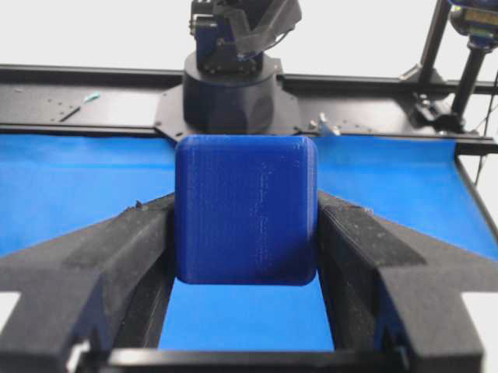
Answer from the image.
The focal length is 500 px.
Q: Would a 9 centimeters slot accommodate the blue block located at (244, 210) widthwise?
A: yes
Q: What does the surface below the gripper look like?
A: It is a flat, bright blue surface with a dark frame along its edge.
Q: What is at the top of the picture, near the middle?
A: The base of a robot arm
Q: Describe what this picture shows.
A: A black two-fingered gripper holds a blue block above a blue work surface, with the dark base of a robot arm standing behind it.
